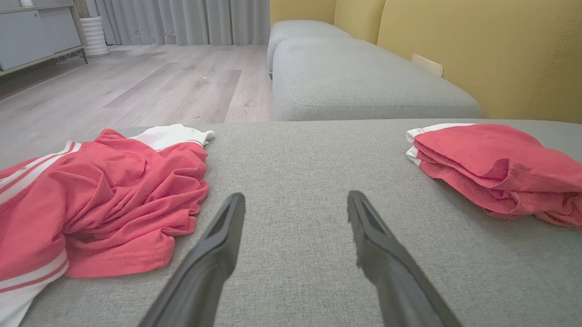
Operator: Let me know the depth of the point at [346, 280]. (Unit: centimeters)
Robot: Somewhere near 20.1 cm.
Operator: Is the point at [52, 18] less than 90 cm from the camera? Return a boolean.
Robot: False
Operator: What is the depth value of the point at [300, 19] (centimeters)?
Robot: The point at [300, 19] sits about 268.9 cm away.
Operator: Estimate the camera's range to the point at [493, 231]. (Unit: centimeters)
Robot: About 23.9 cm from the camera.
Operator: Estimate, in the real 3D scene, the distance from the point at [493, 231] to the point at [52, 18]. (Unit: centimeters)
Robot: approx 307.5 cm
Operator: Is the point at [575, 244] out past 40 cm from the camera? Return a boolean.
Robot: False
